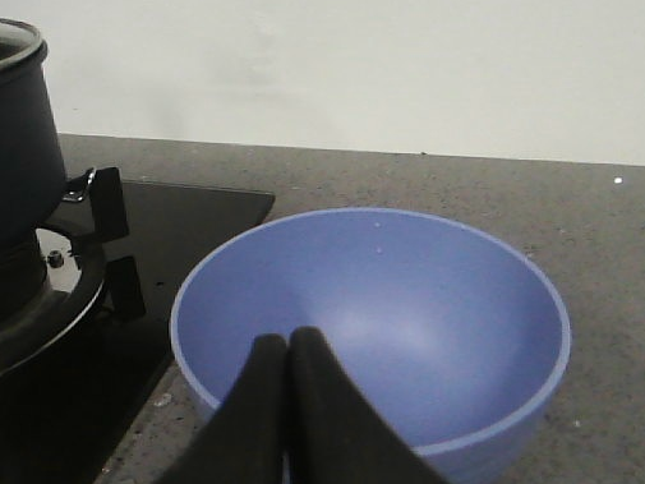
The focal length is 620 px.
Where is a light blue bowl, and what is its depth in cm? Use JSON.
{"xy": [446, 326], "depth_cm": 30.2}
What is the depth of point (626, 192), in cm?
46.0
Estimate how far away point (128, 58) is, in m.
0.572
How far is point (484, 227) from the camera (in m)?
0.429
